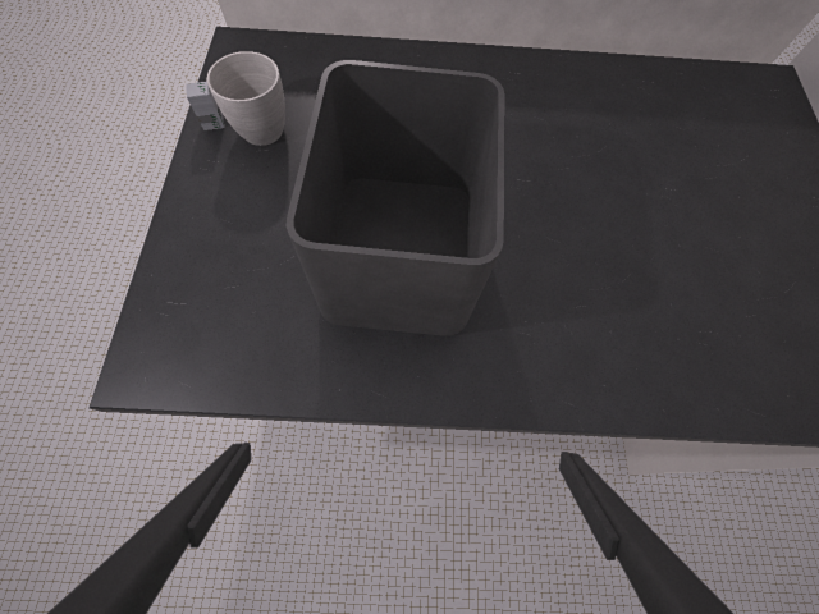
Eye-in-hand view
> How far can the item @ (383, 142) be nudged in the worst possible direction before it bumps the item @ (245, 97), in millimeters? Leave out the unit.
121
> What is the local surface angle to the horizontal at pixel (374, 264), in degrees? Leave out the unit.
90
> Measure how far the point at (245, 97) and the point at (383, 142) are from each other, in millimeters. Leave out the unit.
258
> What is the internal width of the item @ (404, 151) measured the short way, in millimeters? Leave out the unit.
184
